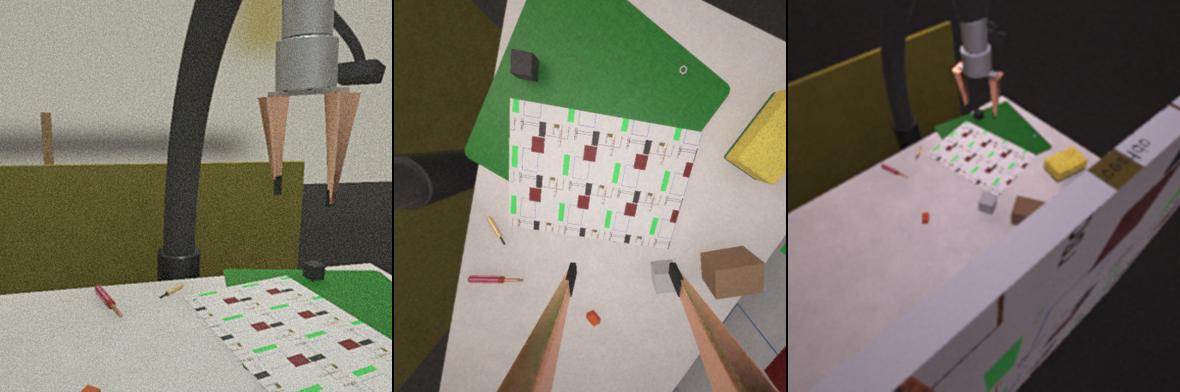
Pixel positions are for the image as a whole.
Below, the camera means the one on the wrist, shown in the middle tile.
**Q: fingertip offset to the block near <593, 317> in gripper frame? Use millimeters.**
left by 42 mm / down by 262 mm / forward by 171 mm

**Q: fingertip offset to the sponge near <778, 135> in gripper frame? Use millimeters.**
right by 223 mm / up by 97 mm / forward by 164 mm

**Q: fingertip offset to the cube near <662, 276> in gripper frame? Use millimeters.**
right by 82 mm / down by 136 mm / forward by 150 mm

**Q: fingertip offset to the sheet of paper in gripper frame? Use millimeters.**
left by 32 mm / up by 33 mm / forward by 195 mm

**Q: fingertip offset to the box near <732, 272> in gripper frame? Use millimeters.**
right by 191 mm / down by 115 mm / forward by 137 mm

